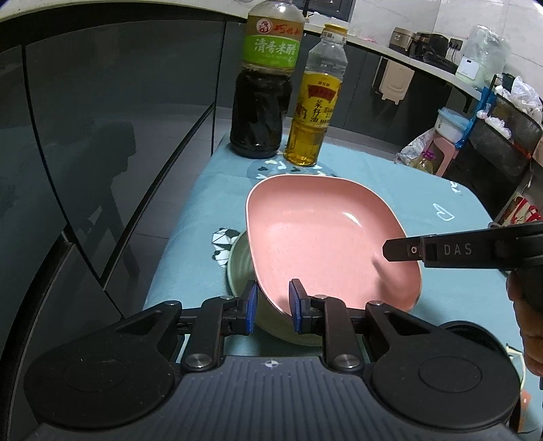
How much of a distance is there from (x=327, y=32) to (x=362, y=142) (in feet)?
5.375

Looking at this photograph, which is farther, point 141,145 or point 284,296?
point 141,145

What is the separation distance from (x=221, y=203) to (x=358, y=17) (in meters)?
2.188

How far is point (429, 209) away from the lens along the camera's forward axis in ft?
1.228

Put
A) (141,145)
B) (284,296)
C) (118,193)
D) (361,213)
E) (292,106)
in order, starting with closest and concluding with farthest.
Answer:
1. (284,296)
2. (361,213)
3. (118,193)
4. (141,145)
5. (292,106)

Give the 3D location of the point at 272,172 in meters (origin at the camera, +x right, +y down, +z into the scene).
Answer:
(0.001, -0.078, 0.356)

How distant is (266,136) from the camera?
0.350 m

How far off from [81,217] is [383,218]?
1.041ft

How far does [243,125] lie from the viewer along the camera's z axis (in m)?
0.339

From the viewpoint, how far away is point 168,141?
0.476 meters

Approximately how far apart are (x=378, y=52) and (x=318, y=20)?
2.227 ft

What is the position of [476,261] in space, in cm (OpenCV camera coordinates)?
(12.0, 2.0, 11.2)

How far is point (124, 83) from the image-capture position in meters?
0.247

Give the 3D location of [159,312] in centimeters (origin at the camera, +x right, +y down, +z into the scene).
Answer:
(-4.2, 3.2, 8.6)

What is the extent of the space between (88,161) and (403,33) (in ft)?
7.008

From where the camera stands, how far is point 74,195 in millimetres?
207

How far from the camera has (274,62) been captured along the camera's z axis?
0.270 m

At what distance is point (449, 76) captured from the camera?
2.910 feet

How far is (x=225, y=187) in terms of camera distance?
0.315 m

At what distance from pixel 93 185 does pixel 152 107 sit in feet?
0.621

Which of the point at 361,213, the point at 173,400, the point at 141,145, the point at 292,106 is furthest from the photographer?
the point at 292,106

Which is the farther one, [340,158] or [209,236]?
[340,158]

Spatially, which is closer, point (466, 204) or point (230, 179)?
point (230, 179)
